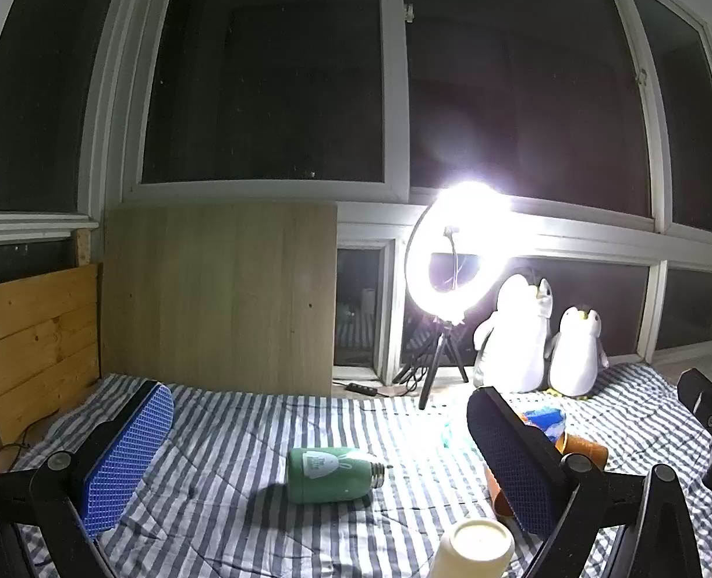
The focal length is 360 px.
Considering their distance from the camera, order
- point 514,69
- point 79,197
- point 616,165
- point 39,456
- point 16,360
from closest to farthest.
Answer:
point 39,456
point 16,360
point 79,197
point 514,69
point 616,165

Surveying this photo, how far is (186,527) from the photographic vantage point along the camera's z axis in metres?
0.323

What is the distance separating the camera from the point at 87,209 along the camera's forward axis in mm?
676

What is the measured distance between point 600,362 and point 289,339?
719mm

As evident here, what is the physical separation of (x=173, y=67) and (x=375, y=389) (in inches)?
37.18

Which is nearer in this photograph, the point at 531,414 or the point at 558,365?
the point at 531,414

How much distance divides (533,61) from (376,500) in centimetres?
108.1

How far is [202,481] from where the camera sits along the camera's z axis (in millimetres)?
415

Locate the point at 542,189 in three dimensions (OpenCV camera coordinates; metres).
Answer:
(0.495, -0.253, 0.825)

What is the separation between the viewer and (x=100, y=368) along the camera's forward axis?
68.3 centimetres

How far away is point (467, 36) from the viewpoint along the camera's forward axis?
0.743 meters

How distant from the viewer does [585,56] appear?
768 mm

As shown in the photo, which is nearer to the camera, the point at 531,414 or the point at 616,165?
the point at 531,414

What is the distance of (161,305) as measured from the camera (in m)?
0.701

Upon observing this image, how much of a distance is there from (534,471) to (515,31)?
110.0 cm

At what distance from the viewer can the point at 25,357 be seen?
16.85 inches

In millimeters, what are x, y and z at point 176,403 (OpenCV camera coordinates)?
(-344, 228, 613)

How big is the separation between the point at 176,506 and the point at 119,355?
478mm

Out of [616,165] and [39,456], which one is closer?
[39,456]

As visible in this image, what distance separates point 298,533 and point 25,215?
28.54 inches

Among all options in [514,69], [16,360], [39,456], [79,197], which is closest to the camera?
[39,456]

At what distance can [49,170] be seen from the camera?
54.4 centimetres

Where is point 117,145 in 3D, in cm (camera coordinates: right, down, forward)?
(-58.4, -35.8, 69.4)
